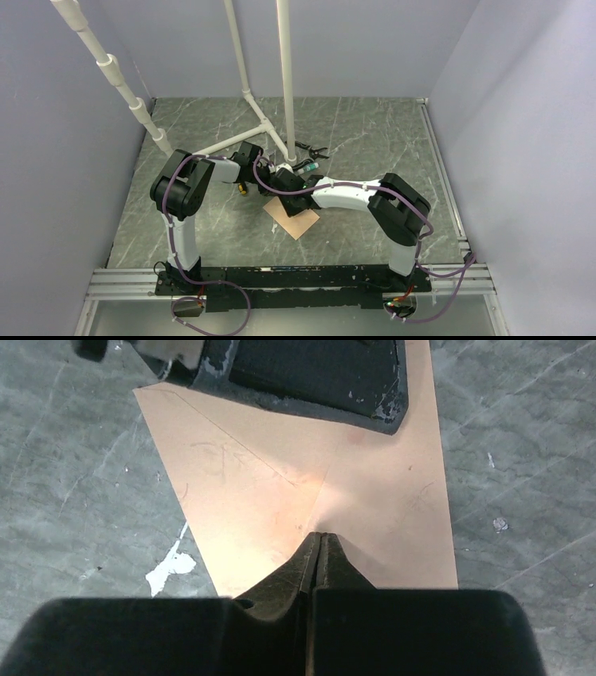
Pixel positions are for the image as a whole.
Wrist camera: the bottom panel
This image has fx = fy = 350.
Measured from the fingertips, the envelope located at (255, 483) is 3.8 cm away.
